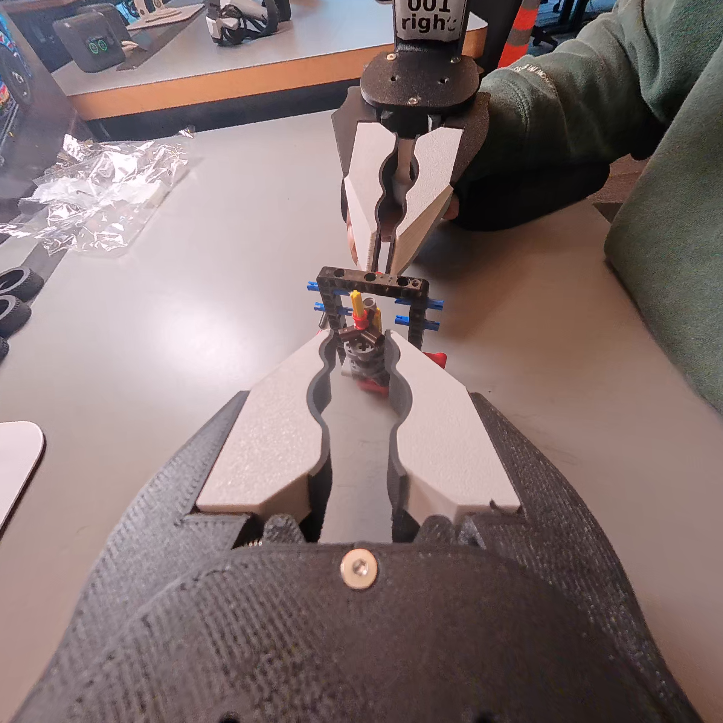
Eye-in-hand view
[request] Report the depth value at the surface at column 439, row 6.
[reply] Around 171 mm.
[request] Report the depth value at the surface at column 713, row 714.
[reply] Around 120 mm.
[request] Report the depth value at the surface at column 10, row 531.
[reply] Around 185 mm.
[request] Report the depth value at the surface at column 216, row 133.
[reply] Around 494 mm.
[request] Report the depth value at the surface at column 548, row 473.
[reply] Around 71 mm.
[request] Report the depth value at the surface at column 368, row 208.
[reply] Around 168 mm.
